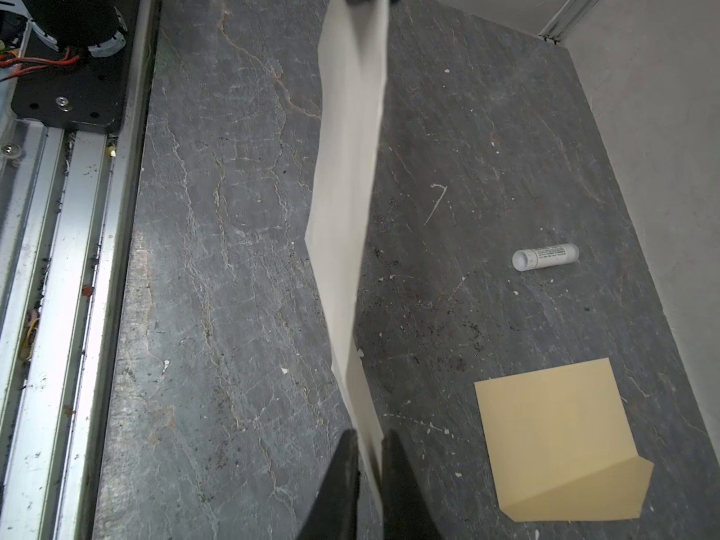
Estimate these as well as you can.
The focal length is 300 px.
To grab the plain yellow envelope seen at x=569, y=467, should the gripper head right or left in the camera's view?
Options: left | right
right
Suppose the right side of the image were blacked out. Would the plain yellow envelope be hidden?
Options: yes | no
yes
